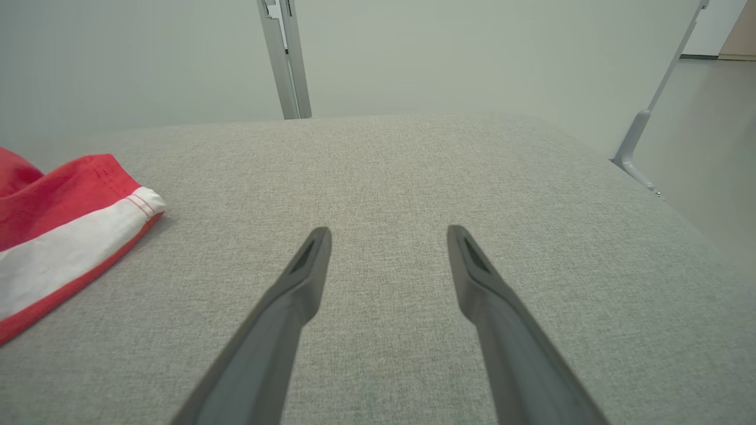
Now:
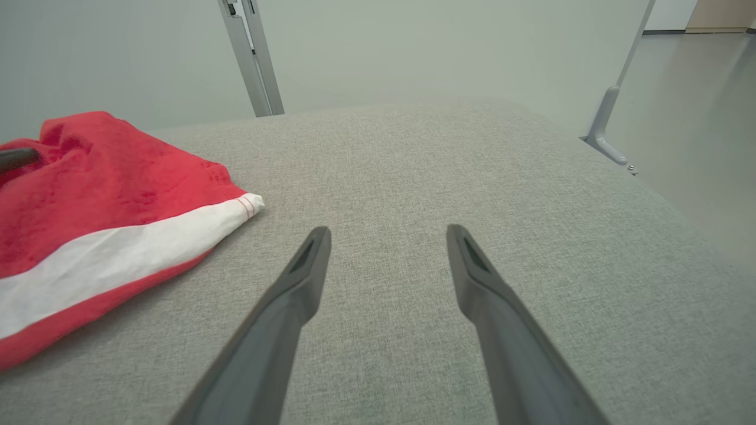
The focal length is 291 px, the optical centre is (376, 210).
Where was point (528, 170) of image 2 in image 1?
[565, 194]
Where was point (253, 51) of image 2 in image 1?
[286, 51]
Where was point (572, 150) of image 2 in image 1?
[609, 176]
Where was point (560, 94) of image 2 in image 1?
[589, 115]
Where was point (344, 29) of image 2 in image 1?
[377, 37]
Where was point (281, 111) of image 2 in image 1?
[309, 115]
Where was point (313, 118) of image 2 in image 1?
[346, 125]
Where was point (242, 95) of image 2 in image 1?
[272, 95]
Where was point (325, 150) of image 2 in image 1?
[358, 158]
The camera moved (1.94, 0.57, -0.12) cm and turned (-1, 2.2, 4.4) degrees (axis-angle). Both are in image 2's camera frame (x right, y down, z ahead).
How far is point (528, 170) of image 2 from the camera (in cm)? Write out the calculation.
Match in image 1: (565, 194)
Lens distortion: small
Corrected for the turn = (565, 194) rotated by (1, -2.2, -4.4) degrees = (548, 176)
Parallax in x = 548 - 528 = 20 px
Pixels from centre = 548 - 376 = 172 px
Depth = (focal length * move right - pixels from centre * move ahead) / parallax = (291 * 1.94 - 172 * (-0.12)) / 20 = (564.54 - (-20.64)) / 20 = 585.18 / 20 = 29.3 cm
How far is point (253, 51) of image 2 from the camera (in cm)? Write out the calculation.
Match in image 1: (286, 51)
Lens distortion: small
Corrected for the turn = (286, 51) rotated by (1, -2.2, -4.4) degrees = (260, 50)
Parallax in x = 260 - 253 = 7 px, too small to triangulate
Depth by eye ~ 65.7 cm
